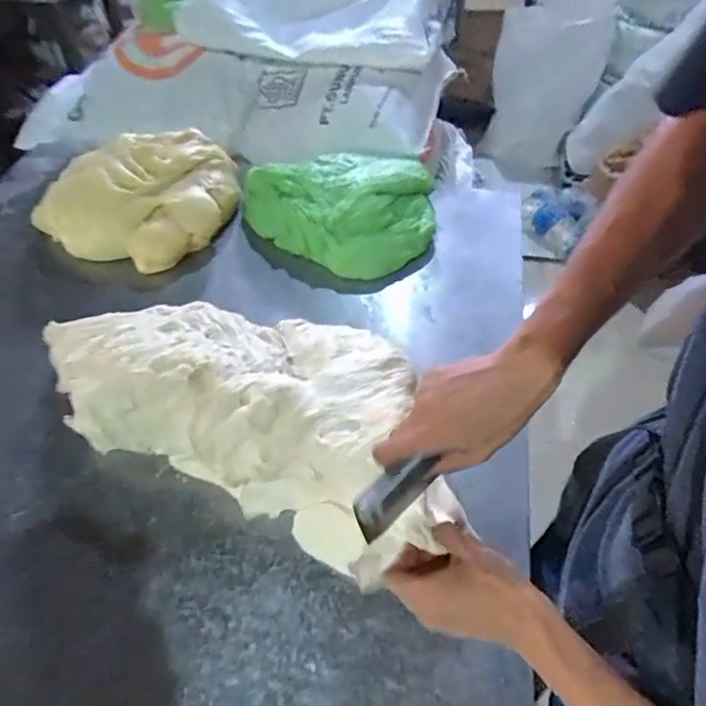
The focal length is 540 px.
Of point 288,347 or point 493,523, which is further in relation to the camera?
point 288,347

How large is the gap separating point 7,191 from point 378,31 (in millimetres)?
676

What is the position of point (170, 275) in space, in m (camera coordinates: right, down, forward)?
(-0.257, -0.109, 0.756)

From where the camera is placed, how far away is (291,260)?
0.772 metres

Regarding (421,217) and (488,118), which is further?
(488,118)

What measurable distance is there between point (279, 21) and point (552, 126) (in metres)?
1.616

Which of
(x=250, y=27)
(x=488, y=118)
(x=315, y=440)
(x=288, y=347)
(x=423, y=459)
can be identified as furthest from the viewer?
(x=488, y=118)

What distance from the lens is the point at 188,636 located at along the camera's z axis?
474 millimetres

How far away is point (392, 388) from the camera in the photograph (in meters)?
0.561

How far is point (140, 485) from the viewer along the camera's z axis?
0.568 metres

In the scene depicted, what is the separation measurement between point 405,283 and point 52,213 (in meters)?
0.510

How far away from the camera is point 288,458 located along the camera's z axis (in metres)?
0.513

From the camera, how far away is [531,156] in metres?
2.274

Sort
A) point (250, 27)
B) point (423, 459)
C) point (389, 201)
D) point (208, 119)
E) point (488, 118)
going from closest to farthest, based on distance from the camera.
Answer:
point (423, 459) → point (389, 201) → point (250, 27) → point (208, 119) → point (488, 118)

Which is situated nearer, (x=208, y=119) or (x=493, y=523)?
(x=493, y=523)

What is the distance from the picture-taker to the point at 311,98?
948 millimetres

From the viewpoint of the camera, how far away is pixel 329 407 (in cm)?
52.8

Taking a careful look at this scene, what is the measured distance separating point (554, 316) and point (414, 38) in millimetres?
782

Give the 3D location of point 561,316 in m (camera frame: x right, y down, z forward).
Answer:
(0.156, -0.027, 0.399)

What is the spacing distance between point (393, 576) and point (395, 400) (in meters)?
0.173

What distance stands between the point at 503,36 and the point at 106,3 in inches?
55.27

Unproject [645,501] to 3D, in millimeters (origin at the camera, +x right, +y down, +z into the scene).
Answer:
(202, 102, 370)

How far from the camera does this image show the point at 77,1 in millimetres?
1615
